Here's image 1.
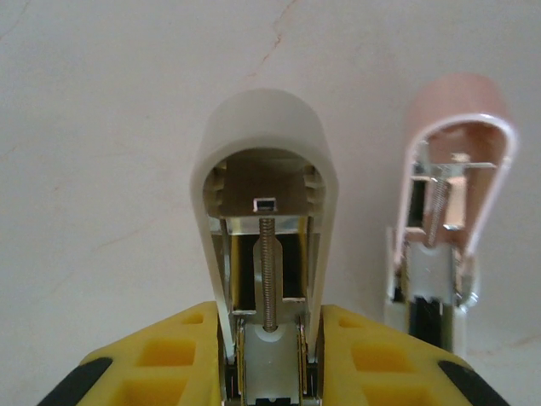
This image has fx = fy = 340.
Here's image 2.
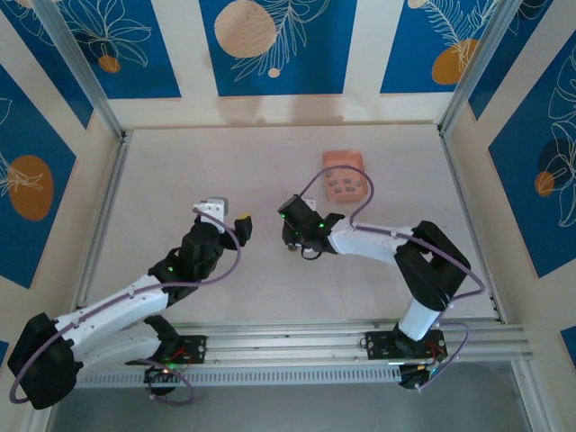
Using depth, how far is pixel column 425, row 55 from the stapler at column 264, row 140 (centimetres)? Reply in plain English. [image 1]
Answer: Straight-line distance, pixel column 425, row 55 to the stapler at column 264, row 140: 11.4cm.
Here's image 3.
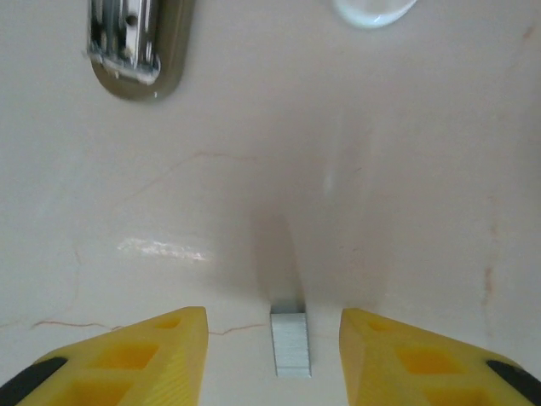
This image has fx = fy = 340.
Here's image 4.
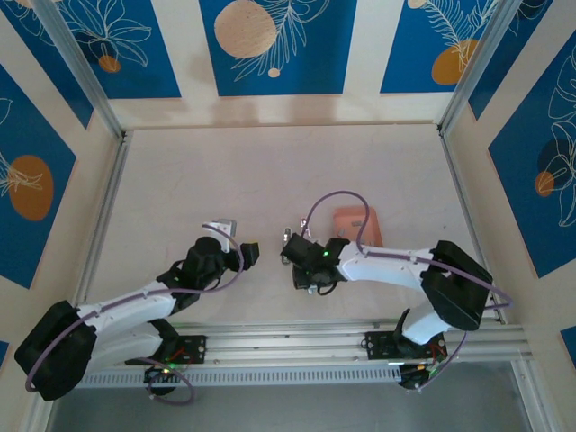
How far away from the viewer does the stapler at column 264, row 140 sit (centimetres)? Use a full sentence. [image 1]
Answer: The z-distance from the camera to the stapler at column 264, row 140 is 5.4cm.
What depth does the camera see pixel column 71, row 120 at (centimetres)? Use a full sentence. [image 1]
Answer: Pixel column 71, row 120 lies at roughly 18.6cm from the camera.
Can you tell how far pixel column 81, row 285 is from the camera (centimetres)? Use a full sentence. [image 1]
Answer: Pixel column 81, row 285 is at a depth of 17.6cm.
